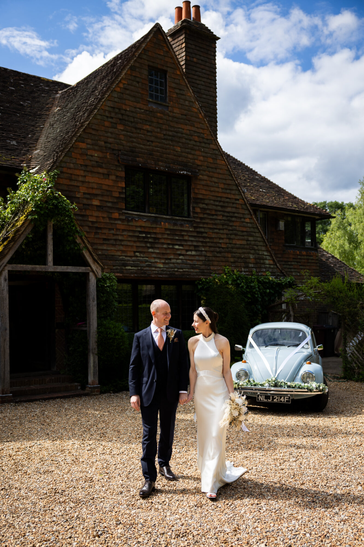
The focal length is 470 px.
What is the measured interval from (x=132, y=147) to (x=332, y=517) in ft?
34.9

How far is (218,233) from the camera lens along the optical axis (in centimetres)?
1441

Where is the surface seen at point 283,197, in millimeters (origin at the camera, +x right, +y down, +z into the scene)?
(4189, -3133, 19609)

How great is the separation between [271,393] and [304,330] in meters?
1.96

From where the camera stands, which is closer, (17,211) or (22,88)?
(17,211)

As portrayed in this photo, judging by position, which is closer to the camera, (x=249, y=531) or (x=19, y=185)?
(x=249, y=531)

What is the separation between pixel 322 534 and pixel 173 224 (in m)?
10.4

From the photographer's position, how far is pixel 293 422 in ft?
24.8

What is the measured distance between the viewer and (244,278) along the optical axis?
14.5 m

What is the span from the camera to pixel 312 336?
957cm

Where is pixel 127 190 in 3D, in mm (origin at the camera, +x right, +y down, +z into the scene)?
(-1465, -2230, 12719)

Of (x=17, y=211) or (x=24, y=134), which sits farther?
(x=24, y=134)

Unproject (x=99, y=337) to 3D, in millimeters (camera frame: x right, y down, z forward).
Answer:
(-1847, 1423, 10586)

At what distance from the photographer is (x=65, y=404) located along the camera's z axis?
917cm

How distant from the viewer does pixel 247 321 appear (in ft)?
44.6

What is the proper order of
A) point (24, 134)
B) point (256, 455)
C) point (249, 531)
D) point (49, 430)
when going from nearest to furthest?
point (249, 531) < point (256, 455) < point (49, 430) < point (24, 134)

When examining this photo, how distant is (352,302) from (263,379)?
4766 mm

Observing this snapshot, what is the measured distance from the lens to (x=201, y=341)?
488cm

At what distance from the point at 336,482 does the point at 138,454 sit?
233 centimetres

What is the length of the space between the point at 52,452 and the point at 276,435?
3.06m

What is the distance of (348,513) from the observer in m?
4.05

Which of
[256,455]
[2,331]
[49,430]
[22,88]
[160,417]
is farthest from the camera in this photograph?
[22,88]

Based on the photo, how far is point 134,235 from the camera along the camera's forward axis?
41.1ft
